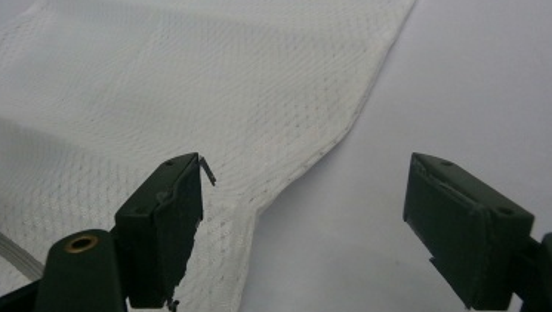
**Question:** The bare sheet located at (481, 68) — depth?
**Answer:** 19.4 centimetres

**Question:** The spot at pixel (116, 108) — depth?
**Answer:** 23.5 centimetres

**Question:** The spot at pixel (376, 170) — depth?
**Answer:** 17.1 centimetres

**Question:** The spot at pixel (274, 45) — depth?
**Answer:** 23.9 centimetres

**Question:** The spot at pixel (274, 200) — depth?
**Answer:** 17.1 centimetres

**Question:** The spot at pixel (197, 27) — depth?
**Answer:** 26.9 centimetres

